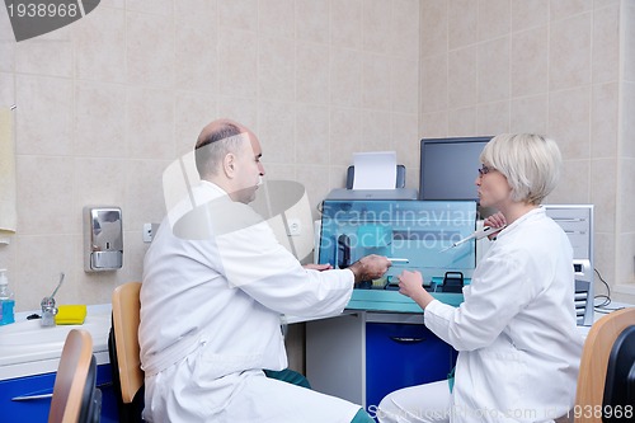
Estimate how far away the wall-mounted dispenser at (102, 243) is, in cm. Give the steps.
Endpoints: (101, 206), (103, 271)
Physical size: about 24.9 cm
Apparent size = sqrt((103 - 101)^2 + (271 - 206)^2) = 65 px
Focal length: about 590 px
Depth = focal length * physical size / apparent size = 590 * 24.9 / 65 = 226.0 cm
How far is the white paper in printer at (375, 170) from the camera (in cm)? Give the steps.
Endpoints: (354, 170), (397, 170)
Physical size: about 20.1 cm
Apparent size = 397 - 354 = 43 px
Depth = focal length * physical size / apparent size = 590 * 20.1 / 43 = 275.8 cm
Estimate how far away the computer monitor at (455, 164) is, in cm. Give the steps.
Endpoints: (420, 140), (490, 140)
Physical size: about 31.4 cm
Apparent size = 490 - 420 = 70 px
Depth = focal length * physical size / apparent size = 590 * 31.4 / 70 = 264.7 cm
